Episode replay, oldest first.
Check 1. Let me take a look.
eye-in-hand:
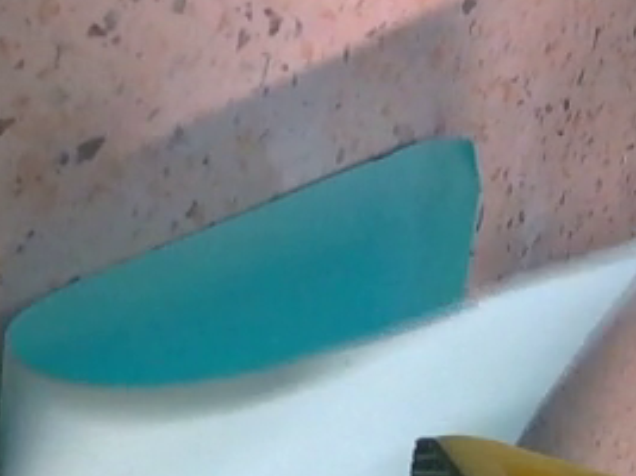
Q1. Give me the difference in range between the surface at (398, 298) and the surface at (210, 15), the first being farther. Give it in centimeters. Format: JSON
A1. {"estimate_cm": 5.5}

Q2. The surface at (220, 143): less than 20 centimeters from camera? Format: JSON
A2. {"estimate": true}

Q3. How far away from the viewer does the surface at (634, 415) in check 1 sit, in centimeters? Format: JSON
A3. {"estimate_cm": 30.4}

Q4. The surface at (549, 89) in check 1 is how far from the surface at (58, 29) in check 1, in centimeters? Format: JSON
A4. {"estimate_cm": 12.0}

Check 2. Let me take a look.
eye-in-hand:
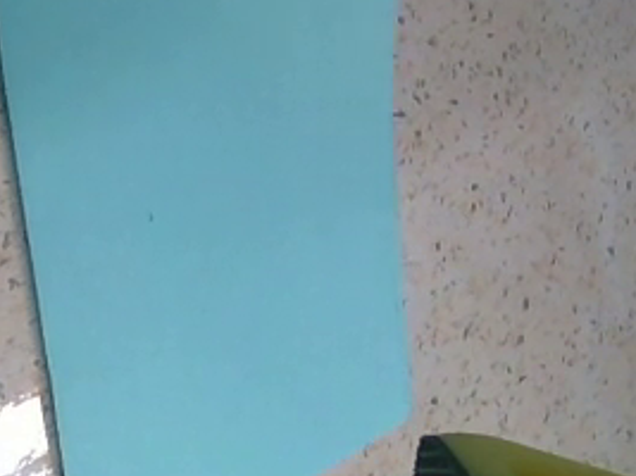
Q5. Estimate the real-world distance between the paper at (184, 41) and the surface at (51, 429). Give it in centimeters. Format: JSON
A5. {"estimate_cm": 7.7}

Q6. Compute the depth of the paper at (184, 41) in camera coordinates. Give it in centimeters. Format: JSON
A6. {"estimate_cm": 17.7}

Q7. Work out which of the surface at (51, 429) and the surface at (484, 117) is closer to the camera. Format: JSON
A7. {"estimate": "surface at (51, 429)"}

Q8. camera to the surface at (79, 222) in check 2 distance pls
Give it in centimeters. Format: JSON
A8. {"estimate_cm": 16.5}

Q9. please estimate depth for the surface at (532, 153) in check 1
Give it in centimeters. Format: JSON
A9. {"estimate_cm": 18.7}

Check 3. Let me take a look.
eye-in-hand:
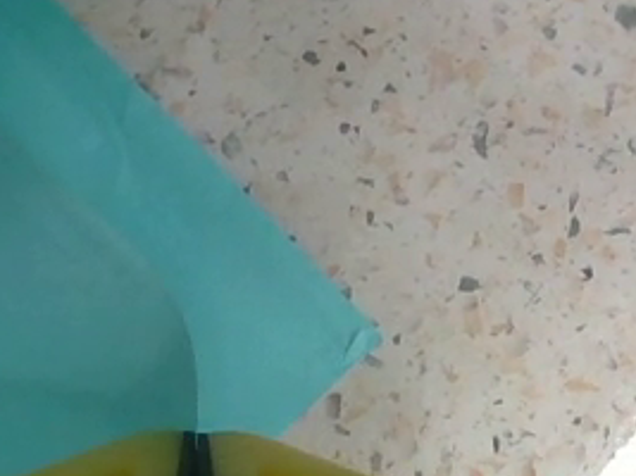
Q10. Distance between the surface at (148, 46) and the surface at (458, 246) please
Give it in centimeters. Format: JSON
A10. {"estimate_cm": 5.5}

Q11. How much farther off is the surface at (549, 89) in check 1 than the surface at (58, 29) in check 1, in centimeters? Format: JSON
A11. {"estimate_cm": 9.7}

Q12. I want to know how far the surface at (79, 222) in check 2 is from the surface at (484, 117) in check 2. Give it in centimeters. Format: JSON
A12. {"estimate_cm": 12.9}

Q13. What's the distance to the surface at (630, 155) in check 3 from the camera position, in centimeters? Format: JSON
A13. {"estimate_cm": 14.3}

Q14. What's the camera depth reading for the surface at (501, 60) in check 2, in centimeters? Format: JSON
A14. {"estimate_cm": 25.8}

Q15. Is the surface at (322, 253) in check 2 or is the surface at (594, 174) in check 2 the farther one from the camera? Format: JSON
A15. {"estimate": "surface at (594, 174) in check 2"}

